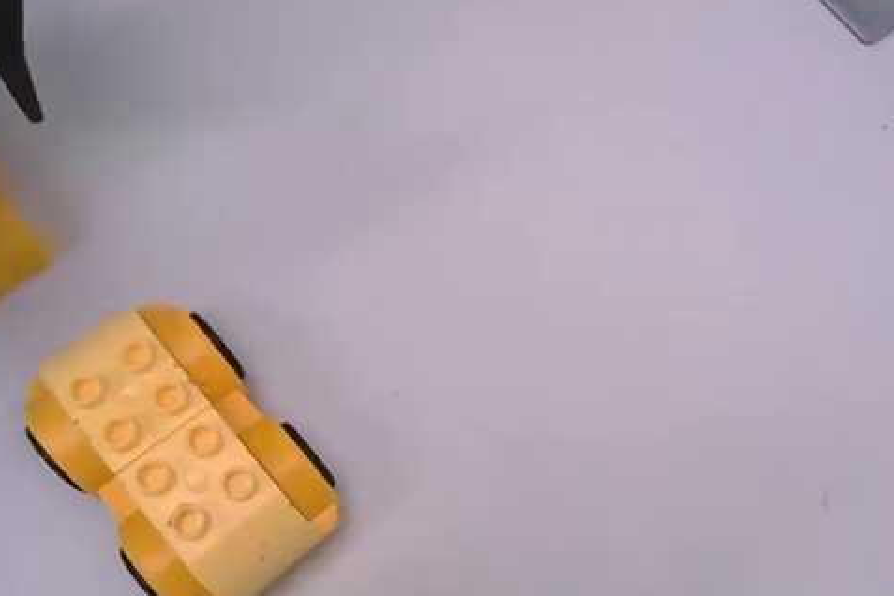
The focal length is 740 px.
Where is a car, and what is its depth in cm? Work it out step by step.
Position in the image: (145, 418)
Edges: (78, 339), (276, 579)
Size in the image = sqrt((276 - 78)**2 + (579 - 339)**2) = 311 px
True size ~ 9.0 cm
Depth = focal length * true size / size in the image = 740 * 9.0 / 311 = 21.4 cm
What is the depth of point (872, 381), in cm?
28.7
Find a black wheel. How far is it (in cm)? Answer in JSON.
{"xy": [216, 342], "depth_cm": 23.9}
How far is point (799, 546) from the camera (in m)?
0.263
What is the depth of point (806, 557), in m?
0.262
